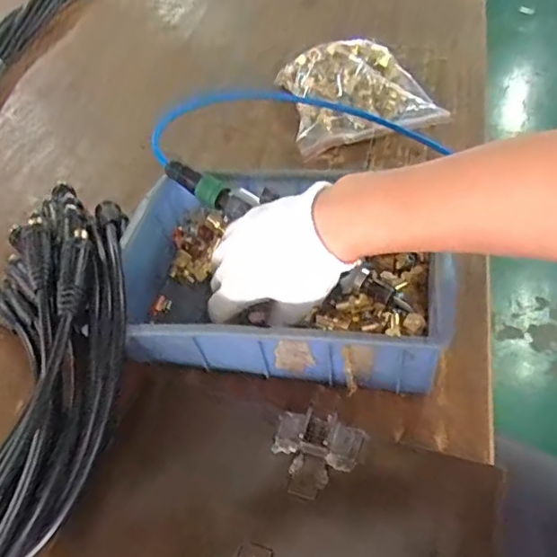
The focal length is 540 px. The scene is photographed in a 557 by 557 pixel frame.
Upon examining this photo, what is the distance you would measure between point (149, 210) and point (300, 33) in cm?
72.8

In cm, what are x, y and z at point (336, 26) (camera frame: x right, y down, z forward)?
(11.5, -50.0, 106.5)

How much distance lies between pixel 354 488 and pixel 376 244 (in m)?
0.176

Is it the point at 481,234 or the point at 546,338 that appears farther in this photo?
the point at 546,338

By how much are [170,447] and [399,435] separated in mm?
185

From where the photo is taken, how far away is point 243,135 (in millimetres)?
759

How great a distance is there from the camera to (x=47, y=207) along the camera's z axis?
2.045ft

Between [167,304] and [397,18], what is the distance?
76.5cm

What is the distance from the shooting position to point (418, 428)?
0.430m

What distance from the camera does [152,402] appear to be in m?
0.473

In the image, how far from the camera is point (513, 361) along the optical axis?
53.19 inches

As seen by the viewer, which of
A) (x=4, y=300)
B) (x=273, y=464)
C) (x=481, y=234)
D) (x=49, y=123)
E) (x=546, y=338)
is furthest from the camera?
(x=546, y=338)

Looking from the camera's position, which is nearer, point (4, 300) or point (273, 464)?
point (273, 464)

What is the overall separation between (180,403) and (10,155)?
53.5 centimetres

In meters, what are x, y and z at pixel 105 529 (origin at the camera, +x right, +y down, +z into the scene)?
(-0.125, 0.182, 0.389)

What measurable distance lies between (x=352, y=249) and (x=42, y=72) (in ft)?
2.692

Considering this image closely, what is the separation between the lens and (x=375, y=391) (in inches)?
17.76

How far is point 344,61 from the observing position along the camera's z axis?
76.5cm

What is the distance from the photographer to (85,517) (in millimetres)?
398

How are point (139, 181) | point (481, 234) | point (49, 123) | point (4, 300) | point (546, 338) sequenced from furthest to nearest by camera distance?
point (546, 338)
point (49, 123)
point (139, 181)
point (4, 300)
point (481, 234)

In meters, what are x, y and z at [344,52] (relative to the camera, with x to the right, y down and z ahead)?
(0.095, -0.326, 0.775)

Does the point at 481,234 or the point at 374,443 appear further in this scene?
the point at 374,443

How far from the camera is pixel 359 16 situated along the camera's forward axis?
101.5 centimetres
